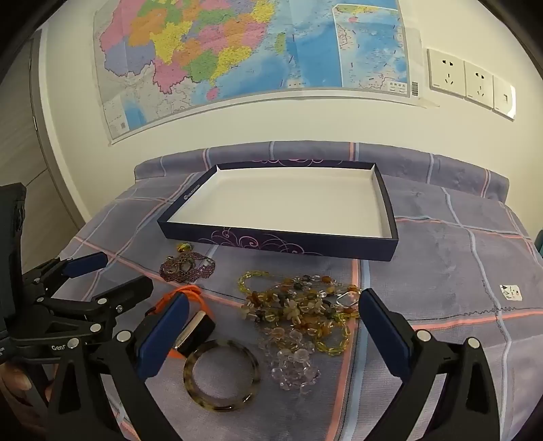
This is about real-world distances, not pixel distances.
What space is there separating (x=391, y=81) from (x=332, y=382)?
0.448 m

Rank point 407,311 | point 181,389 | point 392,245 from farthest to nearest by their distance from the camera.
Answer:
point 392,245
point 407,311
point 181,389

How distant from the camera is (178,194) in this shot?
379mm

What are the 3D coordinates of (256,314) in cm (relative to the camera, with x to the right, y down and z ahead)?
(-1.3, 6.7, 16.5)

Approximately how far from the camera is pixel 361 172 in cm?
31.3

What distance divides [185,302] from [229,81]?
0.443 metres

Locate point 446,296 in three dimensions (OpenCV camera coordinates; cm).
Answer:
(16.8, 6.0, 14.2)

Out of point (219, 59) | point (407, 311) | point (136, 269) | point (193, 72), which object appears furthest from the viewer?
point (193, 72)

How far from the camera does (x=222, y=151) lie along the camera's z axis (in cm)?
44.6

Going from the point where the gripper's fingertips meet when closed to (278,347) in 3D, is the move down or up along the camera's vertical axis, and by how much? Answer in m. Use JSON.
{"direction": "down", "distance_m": 0.052}

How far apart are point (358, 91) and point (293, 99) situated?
0.423 ft

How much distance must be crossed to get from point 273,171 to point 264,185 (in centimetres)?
3.7

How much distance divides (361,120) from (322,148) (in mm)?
100

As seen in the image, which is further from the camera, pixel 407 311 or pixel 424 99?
pixel 424 99

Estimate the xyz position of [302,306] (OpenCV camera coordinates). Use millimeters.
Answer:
(24, 57, 158)

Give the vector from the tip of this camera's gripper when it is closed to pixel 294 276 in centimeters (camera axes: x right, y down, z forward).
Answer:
(2.0, 0.5, 6.9)

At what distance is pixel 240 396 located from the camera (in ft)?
0.384

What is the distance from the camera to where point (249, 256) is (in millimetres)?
227

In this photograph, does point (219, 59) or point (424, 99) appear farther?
point (219, 59)

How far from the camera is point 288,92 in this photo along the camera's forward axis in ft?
1.107

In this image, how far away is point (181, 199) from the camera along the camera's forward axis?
30.4 cm

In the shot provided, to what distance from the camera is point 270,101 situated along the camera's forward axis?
361 millimetres

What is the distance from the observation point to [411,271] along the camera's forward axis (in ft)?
0.574

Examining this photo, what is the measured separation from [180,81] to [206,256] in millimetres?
441

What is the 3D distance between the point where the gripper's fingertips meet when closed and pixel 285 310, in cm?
3.3

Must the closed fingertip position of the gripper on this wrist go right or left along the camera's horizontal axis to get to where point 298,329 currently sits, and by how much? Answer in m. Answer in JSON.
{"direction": "right", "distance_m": 0.019}
